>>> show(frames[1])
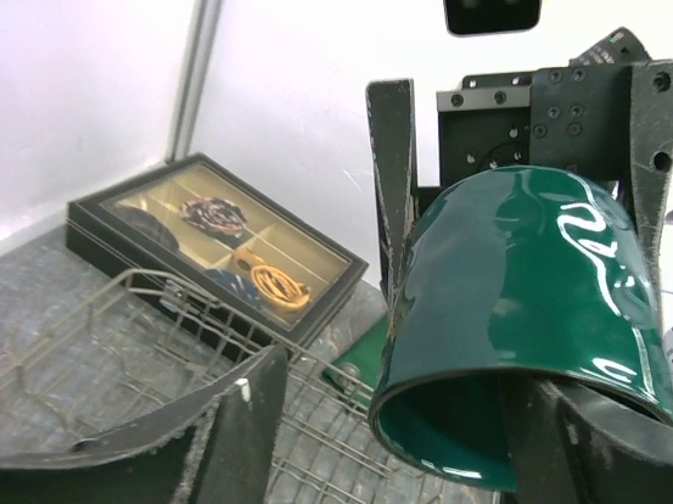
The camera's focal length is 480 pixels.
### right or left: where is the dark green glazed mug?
right

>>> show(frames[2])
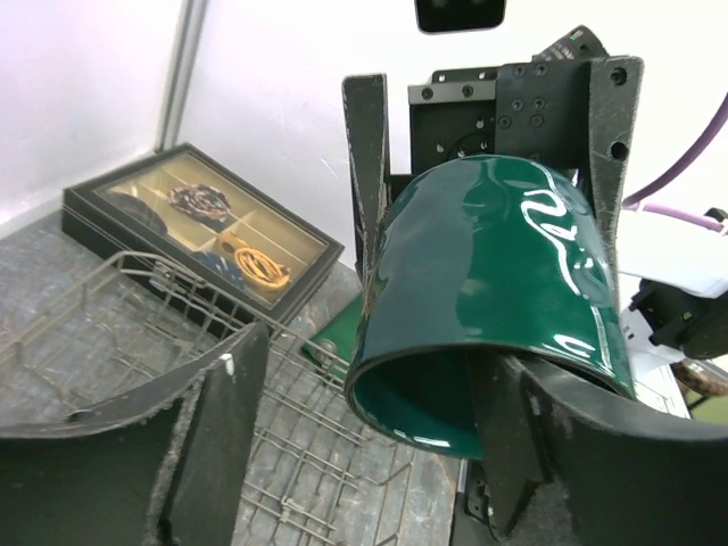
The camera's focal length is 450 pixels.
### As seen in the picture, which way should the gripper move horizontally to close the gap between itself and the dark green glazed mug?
right

